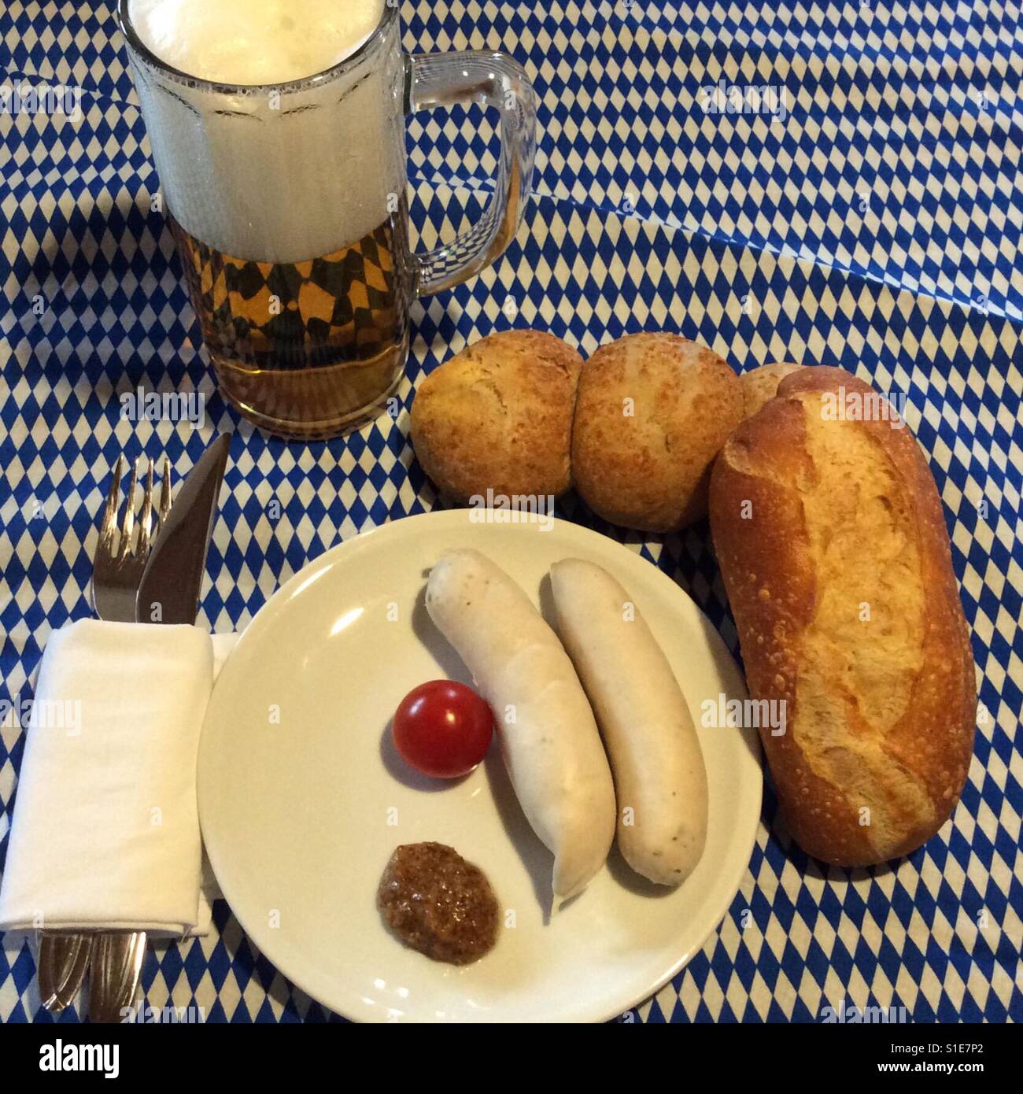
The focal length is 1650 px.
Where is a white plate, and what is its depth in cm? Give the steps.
Location: (366, 803)
Opposite edges: (221, 676), (707, 934)
Size in pixels = √((707 - 221)² + (934 - 676)²) = 550 px
Actual size ≈ 19.0 cm
Distance = focal length · actual size / size in pixels = 1650 · 19.0 / 550 = 57.0 cm
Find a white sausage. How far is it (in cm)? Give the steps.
Location: (535, 707)
Opposite edges: (463, 552), (597, 867)
Size in pixels = √((597 - 463)² + (867 - 552)²) = 342 px
Actual size ≈ 11.7 cm
Distance = focal length · actual size / size in pixels = 1650 · 11.7 / 342 = 56.4 cm
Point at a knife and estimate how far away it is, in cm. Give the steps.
Location: (163, 608)
Opposite edges: (106, 1020), (224, 434)
Size in pixels = √((224 - 106)² + (1020 - 434)²) = 598 px
Actual size ≈ 21.9 cm
Distance = focal length · actual size / size in pixels = 1650 · 21.9 / 598 = 60.4 cm
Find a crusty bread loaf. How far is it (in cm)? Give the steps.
Location: (846, 617)
Opposite edges: (802, 372), (890, 858)
Size in pixels = √((890 - 802)² + (858 - 372)²) = 494 px
Actual size ≈ 17.0 cm
Distance = focal length · actual size / size in pixels = 1650 · 17.0 / 494 = 56.8 cm
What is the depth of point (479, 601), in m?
0.574
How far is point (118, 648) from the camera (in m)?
0.571
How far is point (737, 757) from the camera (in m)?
0.571
